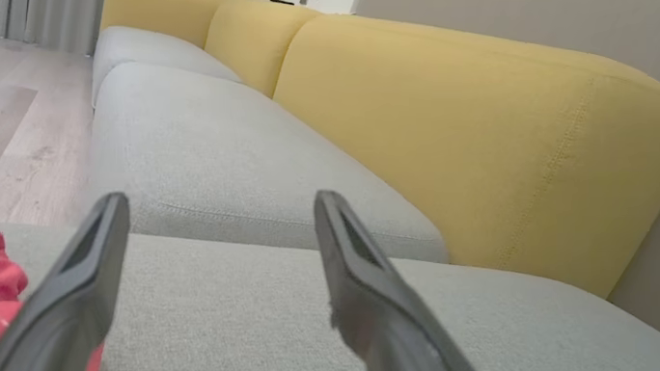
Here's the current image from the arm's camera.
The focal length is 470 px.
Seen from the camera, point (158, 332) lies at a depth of 29.5 cm.
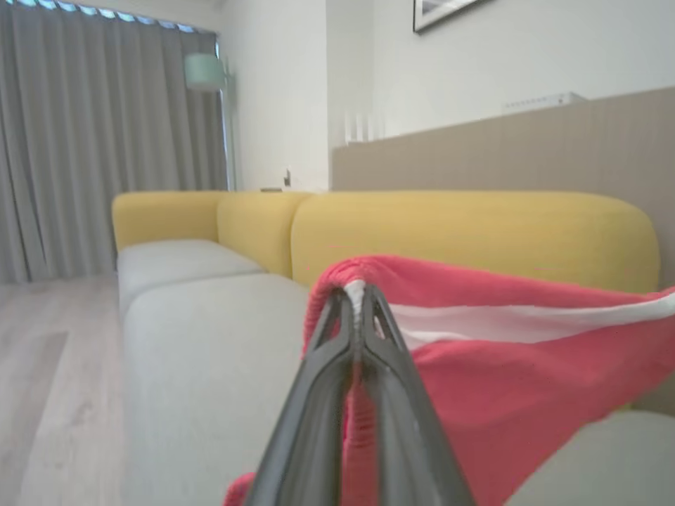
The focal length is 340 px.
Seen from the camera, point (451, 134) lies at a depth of 108.0 cm.
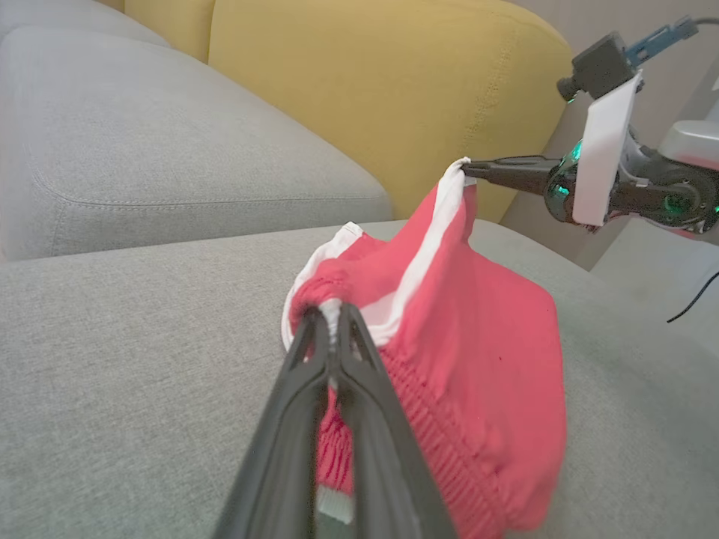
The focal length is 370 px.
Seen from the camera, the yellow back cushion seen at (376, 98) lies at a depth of 75.1 cm.
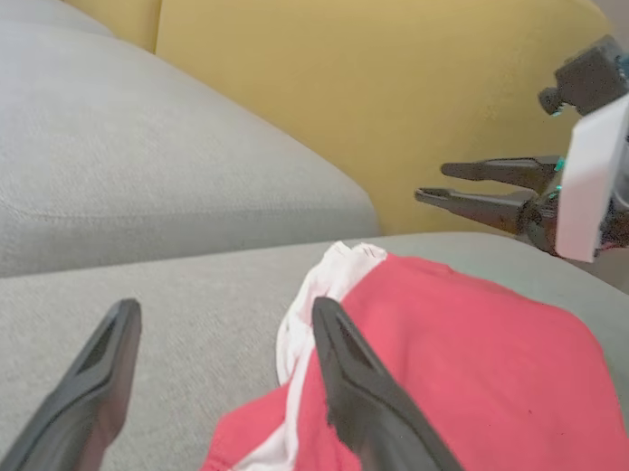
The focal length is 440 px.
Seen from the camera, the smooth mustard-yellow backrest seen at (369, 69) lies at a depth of 77.7 cm.
